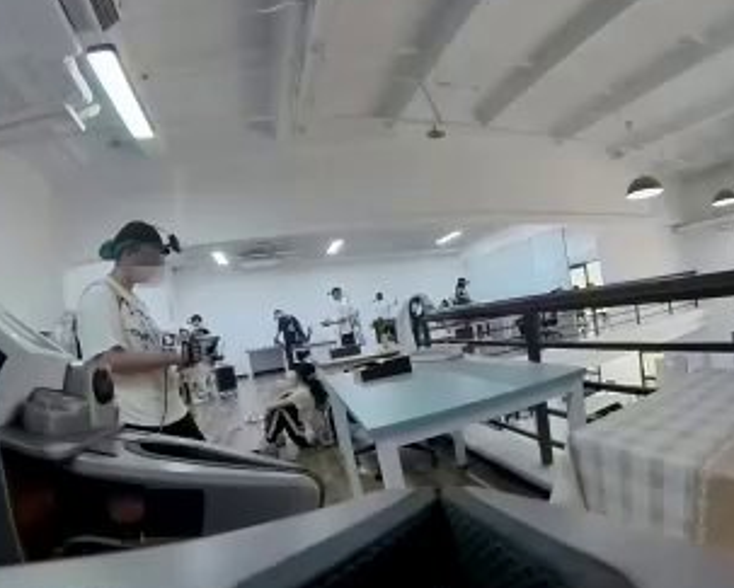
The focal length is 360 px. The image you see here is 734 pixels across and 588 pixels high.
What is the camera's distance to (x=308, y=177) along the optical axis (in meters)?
4.265

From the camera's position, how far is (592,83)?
3.461 meters

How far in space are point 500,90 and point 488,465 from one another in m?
3.923

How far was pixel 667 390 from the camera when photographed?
2.320ft

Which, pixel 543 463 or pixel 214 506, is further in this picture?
pixel 543 463

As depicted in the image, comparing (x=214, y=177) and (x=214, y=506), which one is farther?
(x=214, y=177)

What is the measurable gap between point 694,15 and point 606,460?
435.2cm

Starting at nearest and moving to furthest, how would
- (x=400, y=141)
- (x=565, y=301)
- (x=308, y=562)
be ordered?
(x=308, y=562)
(x=565, y=301)
(x=400, y=141)

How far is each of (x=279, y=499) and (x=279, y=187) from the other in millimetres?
4419

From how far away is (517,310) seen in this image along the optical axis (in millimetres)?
1726

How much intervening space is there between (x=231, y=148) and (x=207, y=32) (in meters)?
1.539

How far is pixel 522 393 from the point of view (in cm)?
106.5

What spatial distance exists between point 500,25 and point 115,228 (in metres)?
4.560

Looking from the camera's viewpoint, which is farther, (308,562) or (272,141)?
(272,141)

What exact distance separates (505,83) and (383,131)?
5.038 feet

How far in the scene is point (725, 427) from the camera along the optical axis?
17.25 inches

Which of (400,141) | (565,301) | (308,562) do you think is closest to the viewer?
(308,562)

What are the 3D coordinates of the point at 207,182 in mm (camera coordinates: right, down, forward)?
(-1861, -1274, 4146)

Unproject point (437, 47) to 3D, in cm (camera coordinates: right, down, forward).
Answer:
(56.3, -227.9, 300.2)

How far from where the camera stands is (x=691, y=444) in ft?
1.427

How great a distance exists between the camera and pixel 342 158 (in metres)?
4.298

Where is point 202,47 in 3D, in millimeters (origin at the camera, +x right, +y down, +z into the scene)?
(-1501, -2130, 2865)

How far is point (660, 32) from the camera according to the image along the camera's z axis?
2.538 meters
